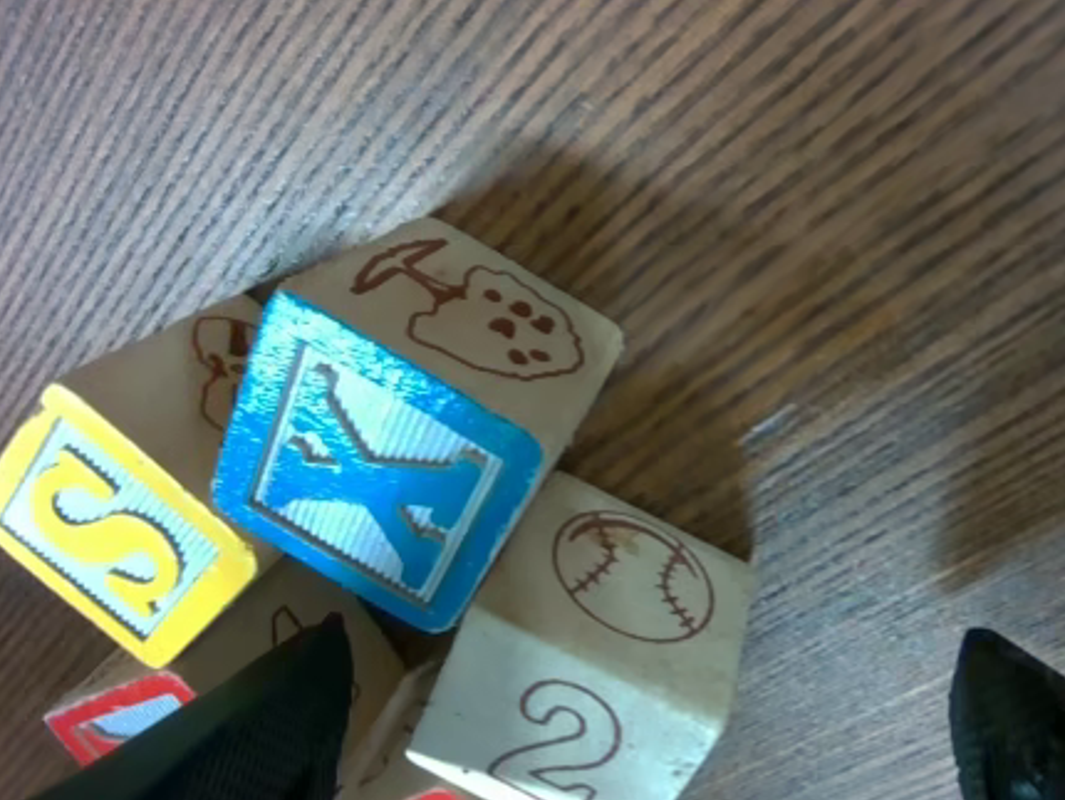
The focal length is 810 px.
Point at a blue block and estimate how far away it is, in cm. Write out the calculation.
Location: (375, 474)
Opposite edges: (241, 395), (501, 546)
Size in pixels = √((501 − 241)² + (546 − 395)²) = 301 px
Real size ≈ 2.9 cm
Distance from the camera = focal length × real size / size in pixels = 810 × 2.9 / 301 = 7.8 cm
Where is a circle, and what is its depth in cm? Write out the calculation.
Location: (627, 570)
Opposite edges: (556, 542), (711, 613)
Size in pixels = √((711 − 556)² + (613 − 542)²) = 170 px
Real size ≈ 2.0 cm
Distance from the camera = focal length × real size / size in pixels = 810 × 2.0 / 170 = 9.5 cm
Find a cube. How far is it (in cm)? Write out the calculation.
Location: (90, 506)
Opposite edges: (73, 372), (264, 563)
Size in pixels = √((264 − 73)² + (563 − 372)²) = 270 px
Real size ≈ 2.9 cm
Distance from the camera = focal length × real size / size in pixels = 810 × 2.9 / 270 = 8.7 cm
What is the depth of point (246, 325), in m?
0.106
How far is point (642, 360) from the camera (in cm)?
10.1
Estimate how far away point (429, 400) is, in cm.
7.4
